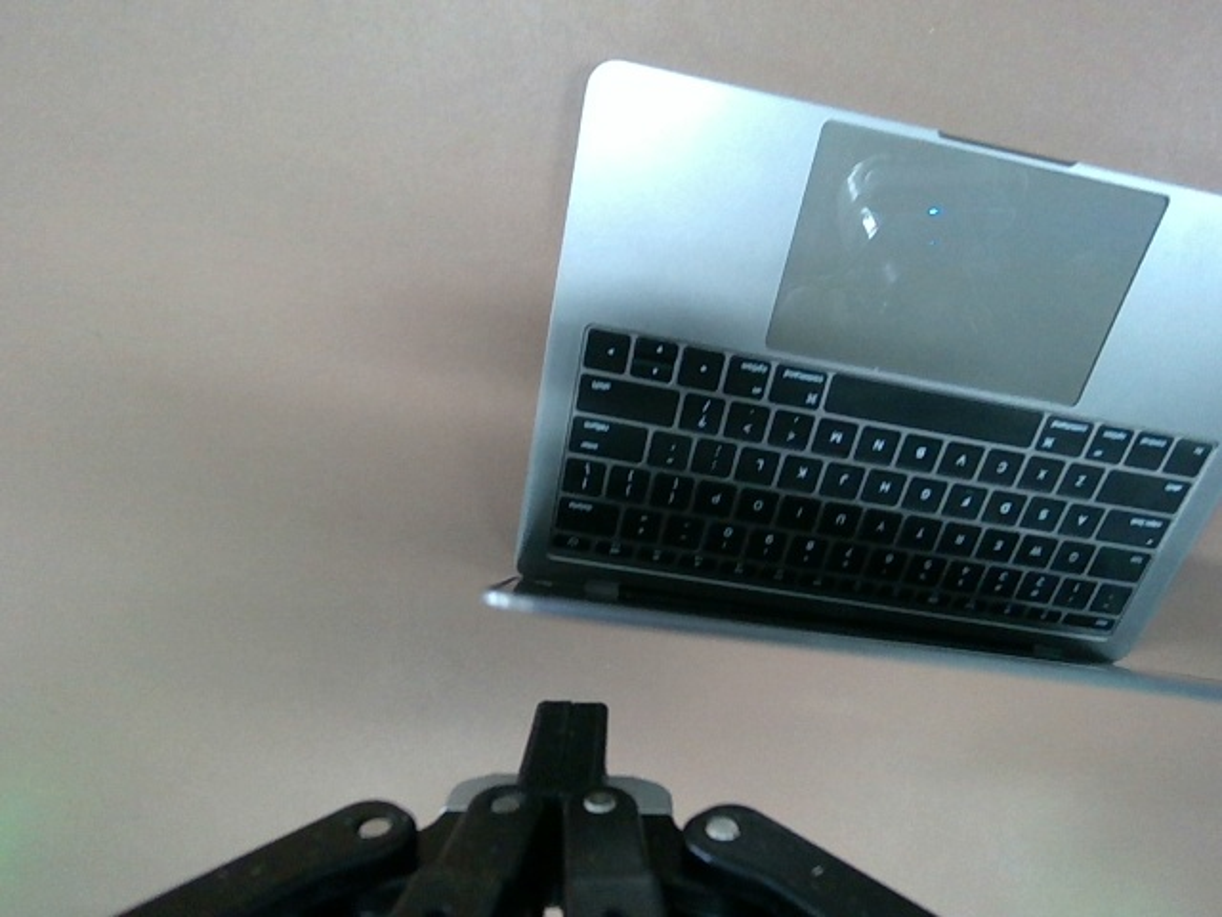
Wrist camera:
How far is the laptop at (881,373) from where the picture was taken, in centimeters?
I'd say 29.7 cm.
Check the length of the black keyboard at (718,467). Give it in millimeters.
It comes to about 274 mm.
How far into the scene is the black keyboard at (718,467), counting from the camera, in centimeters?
It's about 31.2 cm away.
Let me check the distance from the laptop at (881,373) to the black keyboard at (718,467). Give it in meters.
It comes to 0.075 m.
